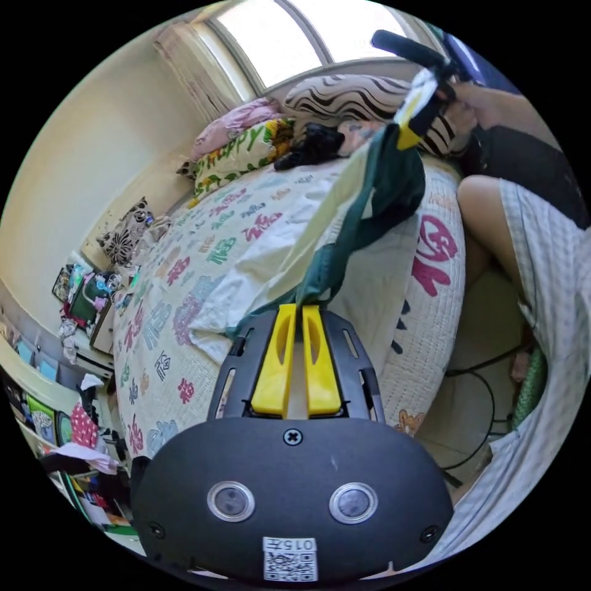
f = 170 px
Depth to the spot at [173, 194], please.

1.310 meters

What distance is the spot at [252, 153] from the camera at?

0.801 meters

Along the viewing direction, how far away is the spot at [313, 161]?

0.576 meters

